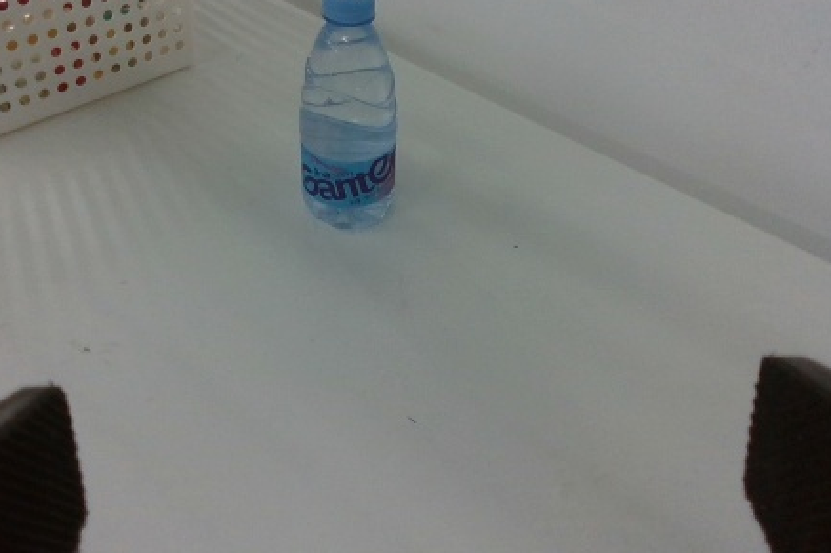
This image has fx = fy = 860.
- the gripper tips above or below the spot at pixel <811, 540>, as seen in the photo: above
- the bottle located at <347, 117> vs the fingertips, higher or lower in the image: higher
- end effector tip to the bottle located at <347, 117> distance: 17 in
